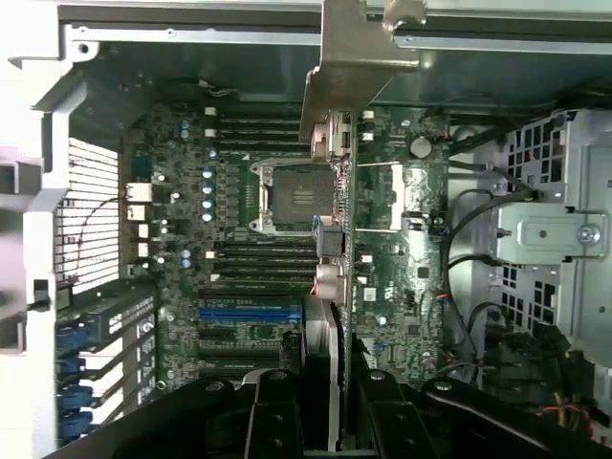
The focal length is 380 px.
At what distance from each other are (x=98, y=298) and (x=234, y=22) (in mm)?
225

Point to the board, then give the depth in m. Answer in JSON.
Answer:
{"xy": [240, 240], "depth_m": 0.370}

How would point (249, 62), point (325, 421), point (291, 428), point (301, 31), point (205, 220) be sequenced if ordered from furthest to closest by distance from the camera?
point (205, 220), point (249, 62), point (301, 31), point (325, 421), point (291, 428)

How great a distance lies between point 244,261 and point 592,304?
0.299 meters

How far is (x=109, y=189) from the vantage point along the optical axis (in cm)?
31.5

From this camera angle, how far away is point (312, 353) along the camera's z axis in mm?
122

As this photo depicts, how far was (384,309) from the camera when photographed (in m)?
0.375

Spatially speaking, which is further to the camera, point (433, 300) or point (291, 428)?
point (433, 300)

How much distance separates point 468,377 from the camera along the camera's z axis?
367 millimetres

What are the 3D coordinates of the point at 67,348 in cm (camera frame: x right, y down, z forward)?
(-15.9, 7.6, 24.8)

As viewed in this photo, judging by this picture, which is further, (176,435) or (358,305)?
(358,305)

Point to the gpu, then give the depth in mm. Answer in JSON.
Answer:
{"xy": [324, 335], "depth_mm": 126}

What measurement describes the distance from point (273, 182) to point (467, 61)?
0.194 metres

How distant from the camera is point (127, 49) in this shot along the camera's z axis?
0.228m

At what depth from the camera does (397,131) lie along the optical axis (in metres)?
0.366

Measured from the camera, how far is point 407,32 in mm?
216

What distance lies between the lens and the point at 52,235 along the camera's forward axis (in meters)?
0.219

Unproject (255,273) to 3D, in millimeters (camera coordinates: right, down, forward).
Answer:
(-48, 38, 370)

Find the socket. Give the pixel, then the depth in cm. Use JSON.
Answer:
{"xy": [292, 196], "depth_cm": 36.7}

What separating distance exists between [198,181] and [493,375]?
0.320 metres
